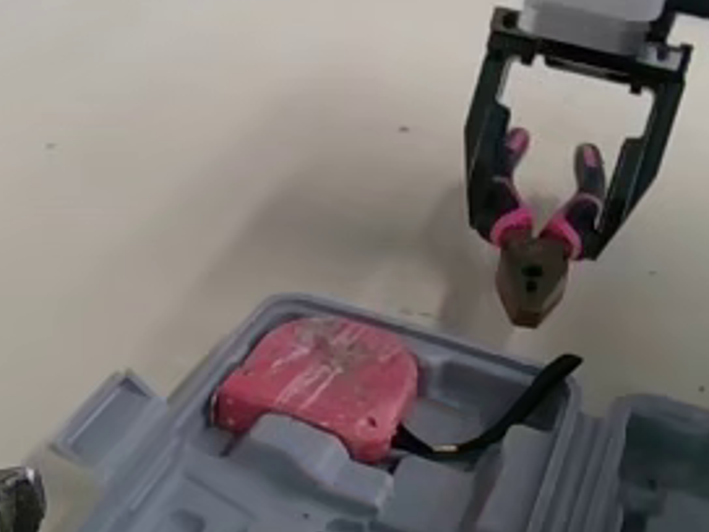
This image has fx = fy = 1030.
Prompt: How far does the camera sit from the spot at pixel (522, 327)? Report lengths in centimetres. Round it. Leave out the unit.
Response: 40

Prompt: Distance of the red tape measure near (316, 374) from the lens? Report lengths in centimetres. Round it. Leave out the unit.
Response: 35

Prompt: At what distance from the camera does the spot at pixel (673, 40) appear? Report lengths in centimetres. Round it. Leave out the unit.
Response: 67

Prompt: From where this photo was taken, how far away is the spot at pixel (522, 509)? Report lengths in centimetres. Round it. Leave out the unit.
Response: 30

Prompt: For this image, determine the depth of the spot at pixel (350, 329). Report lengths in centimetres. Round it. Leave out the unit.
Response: 37

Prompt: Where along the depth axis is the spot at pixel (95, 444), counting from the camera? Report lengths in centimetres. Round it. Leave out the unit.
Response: 31

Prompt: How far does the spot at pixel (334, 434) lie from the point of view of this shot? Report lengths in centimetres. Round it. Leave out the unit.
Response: 33

